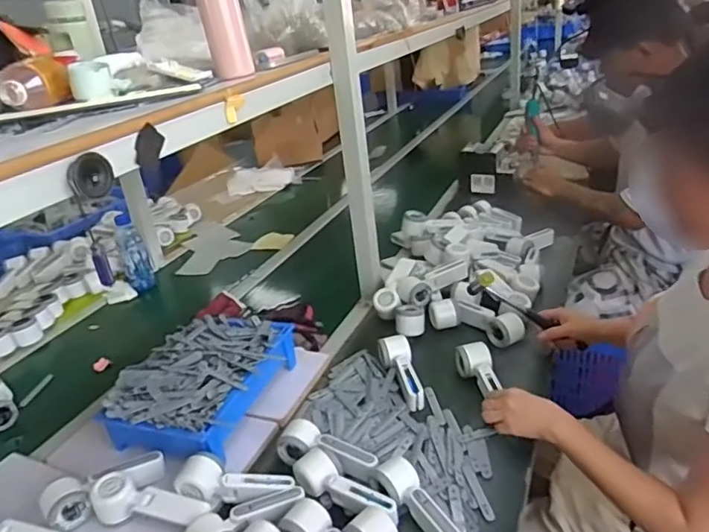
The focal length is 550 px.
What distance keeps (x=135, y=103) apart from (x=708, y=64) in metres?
0.693

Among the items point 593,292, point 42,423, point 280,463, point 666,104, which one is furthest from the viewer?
point 593,292

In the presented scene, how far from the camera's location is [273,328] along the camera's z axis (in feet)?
3.311

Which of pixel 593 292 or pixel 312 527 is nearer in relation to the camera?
pixel 312 527

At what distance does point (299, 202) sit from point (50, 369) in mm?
1208

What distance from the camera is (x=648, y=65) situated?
1.279 m

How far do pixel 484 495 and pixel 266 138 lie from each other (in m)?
1.616

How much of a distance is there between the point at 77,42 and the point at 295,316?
72.3cm

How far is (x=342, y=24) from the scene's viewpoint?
0.985m

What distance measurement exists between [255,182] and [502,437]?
4.585 ft

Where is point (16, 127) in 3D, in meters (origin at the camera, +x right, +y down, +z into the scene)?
(-0.444, -0.181, 0.720)

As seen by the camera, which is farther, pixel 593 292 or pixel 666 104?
pixel 593 292

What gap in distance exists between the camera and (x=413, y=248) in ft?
4.593

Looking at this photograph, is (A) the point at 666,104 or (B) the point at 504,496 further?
(B) the point at 504,496

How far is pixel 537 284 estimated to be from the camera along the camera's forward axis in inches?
45.26

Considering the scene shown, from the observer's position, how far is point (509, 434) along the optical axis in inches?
32.14

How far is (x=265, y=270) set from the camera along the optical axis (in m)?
1.454

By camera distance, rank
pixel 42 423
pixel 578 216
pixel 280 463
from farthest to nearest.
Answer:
pixel 578 216 > pixel 42 423 > pixel 280 463

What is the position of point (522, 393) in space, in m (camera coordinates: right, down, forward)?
(0.251, 0.191, 0.821)

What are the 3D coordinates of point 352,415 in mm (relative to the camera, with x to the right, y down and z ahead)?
(-3, 249, 916)

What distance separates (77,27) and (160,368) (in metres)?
0.735

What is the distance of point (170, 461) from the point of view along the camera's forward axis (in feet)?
2.778

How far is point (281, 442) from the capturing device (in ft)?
2.761
